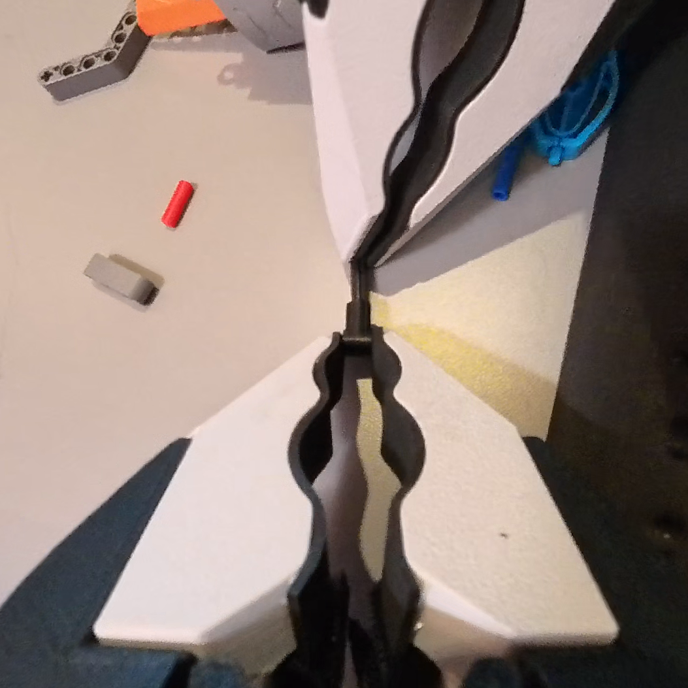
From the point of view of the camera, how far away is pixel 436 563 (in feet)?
0.226

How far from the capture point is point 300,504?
79mm

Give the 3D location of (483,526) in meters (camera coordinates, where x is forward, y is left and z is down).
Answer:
(0.074, -0.020, 0.027)

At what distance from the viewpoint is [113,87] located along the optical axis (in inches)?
8.08

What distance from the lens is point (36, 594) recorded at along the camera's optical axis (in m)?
0.066

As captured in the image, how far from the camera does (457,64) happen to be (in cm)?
12.9

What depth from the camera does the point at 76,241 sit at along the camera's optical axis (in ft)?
0.613

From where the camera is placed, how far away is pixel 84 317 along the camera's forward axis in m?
0.177

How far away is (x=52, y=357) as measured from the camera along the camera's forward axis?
17.4 centimetres

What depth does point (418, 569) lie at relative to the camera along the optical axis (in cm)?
6.8
